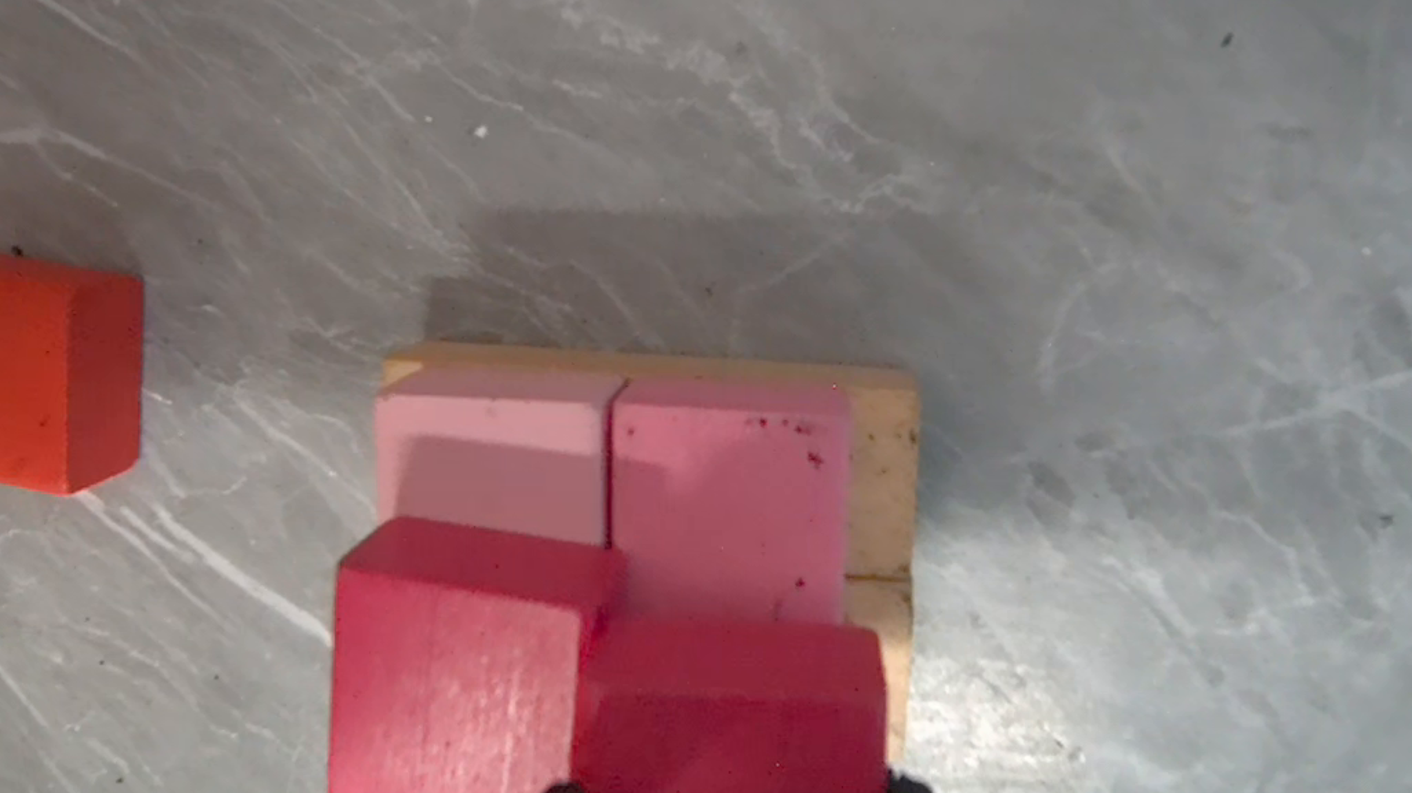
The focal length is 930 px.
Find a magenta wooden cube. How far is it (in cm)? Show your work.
Location: (725, 455)
Endpoints: (610, 495), (846, 505)
Apparent size = sqrt((846 - 610)^2 + (505 - 495)^2) = 236 px
Real size: about 2.8 cm
Depth = focal length * real size / apparent size = 930 * 2.8 / 236 = 11.0 cm
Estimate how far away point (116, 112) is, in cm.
14.5
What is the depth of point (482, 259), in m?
0.141
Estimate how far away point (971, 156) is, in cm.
13.1
